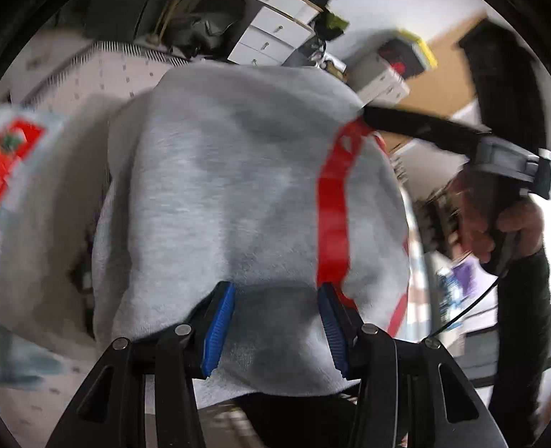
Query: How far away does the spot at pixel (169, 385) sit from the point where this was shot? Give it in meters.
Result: 0.045 m from the camera.
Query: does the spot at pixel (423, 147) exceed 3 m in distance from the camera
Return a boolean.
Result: false
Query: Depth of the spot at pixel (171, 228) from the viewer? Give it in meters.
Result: Looks like 0.087 m.
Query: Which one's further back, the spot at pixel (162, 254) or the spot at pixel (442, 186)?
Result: That's the spot at pixel (442, 186).
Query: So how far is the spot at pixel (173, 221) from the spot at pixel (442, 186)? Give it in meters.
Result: Somewhere around 2.386 m.
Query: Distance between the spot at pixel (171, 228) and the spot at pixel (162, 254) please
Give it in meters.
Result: Close to 0.012 m.
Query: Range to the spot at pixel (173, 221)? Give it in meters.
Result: Estimated at 0.088 m.
